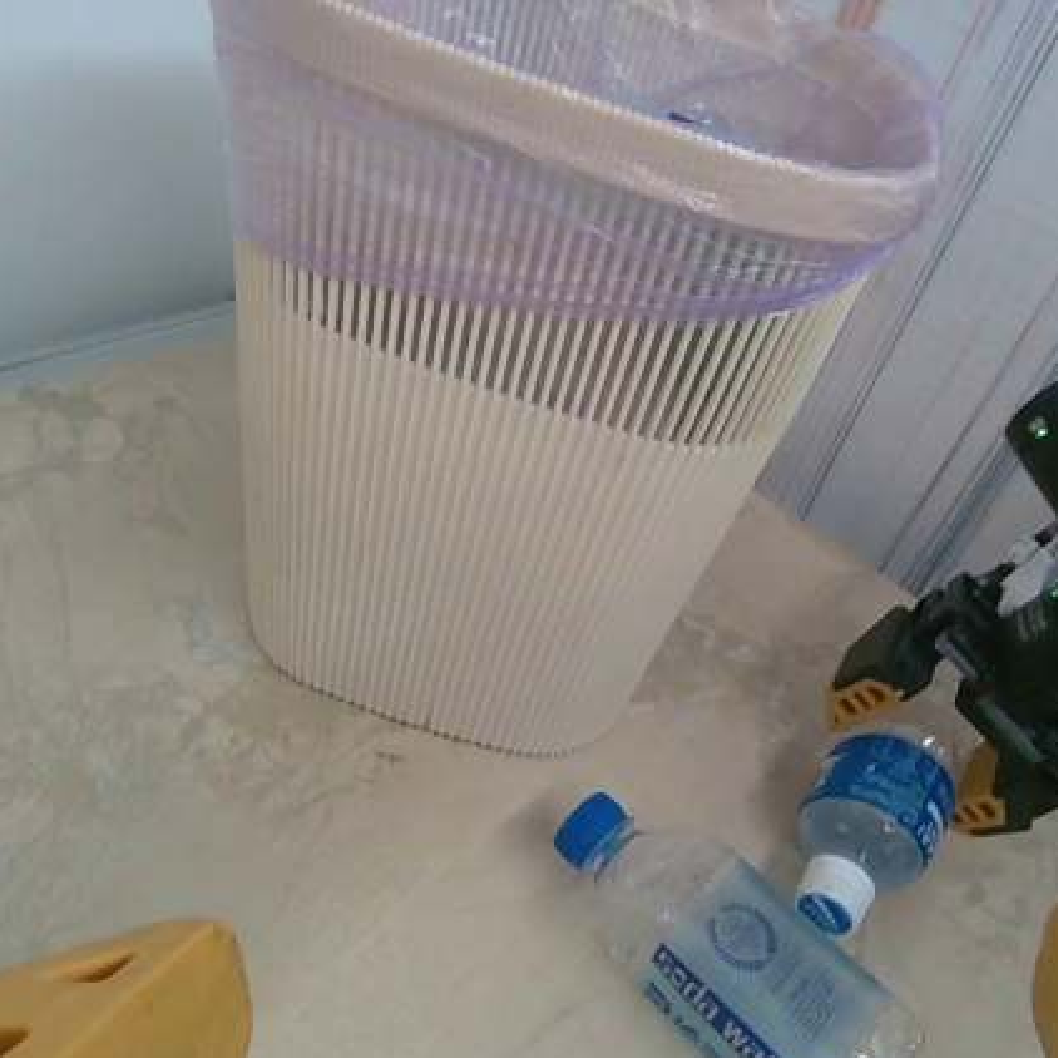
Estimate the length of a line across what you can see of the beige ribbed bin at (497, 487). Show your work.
True span ≈ 19.8 cm
Edge pixels: (240, 316), (748, 488)
Span in pixels = √((748 - 240)² + (488 - 316)²) = 536 px
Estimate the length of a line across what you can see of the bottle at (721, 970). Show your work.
True span ≈ 6.6 cm
Edge pixels: (673, 1024), (785, 899)
Span in pixels = √((785 - 673)² + (1024 - 899)²) = 168 px
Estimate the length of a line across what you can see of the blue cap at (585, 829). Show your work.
True span ≈ 3.1 cm
Edge pixels: (561, 855), (613, 801)
Span in pixels = √((613 - 561)² + (855 - 801)²) = 75 px
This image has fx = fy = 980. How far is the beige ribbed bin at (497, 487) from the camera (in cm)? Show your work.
Depth = focal length × true span / span in pixels = 980 × 19.8 / 536 = 36.2 cm
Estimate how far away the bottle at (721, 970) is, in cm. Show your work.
Depth = focal length × true span / span in pixels = 980 × 6.6 / 168 = 38.5 cm
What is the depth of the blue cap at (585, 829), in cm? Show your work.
Depth = focal length × true span / span in pixels = 980 × 3.1 / 75 = 40.5 cm
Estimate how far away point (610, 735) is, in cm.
50.4
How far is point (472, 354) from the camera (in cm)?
32.1
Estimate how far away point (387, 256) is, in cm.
30.3
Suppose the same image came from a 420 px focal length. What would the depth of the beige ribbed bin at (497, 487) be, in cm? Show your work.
Depth = focal length × true span / span in pixels = 420 × 19.8 / 536 = 15.5 cm
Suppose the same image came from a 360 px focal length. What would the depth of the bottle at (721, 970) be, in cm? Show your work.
Depth = focal length × true span / span in pixels = 360 × 6.6 / 168 = 14.1 cm
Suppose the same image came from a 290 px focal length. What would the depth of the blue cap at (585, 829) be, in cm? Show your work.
Depth = focal length × true span / span in pixels = 290 × 3.1 / 75 = 12.0 cm
